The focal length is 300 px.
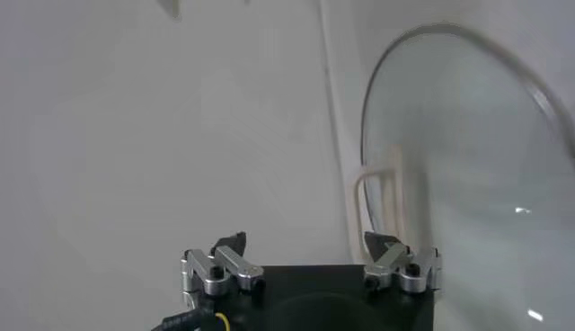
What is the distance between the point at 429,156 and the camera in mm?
247

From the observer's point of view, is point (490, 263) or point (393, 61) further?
point (393, 61)

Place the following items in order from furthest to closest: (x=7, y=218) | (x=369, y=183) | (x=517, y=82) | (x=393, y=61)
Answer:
(x=7, y=218) → (x=369, y=183) → (x=393, y=61) → (x=517, y=82)

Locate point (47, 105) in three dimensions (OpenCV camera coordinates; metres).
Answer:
(-0.382, -0.098, 0.458)

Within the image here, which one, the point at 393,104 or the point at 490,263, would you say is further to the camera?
the point at 393,104

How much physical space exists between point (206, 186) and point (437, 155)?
38.6cm

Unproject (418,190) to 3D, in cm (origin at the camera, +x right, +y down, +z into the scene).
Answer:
(12.0, 2.1, 27.7)

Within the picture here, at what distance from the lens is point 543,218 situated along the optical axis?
0.155 meters

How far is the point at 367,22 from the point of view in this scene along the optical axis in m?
0.319

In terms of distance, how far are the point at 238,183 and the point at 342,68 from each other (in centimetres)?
25.8

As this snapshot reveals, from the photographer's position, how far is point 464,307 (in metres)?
0.238

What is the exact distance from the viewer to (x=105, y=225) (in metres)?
0.501

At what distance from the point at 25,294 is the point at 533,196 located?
0.706m

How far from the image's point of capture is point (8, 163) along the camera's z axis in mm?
465

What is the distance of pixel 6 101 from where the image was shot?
45.0 cm

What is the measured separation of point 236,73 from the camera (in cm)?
49.0

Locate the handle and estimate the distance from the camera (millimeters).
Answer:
(355,209), 493 millimeters

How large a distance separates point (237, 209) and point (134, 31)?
330 millimetres
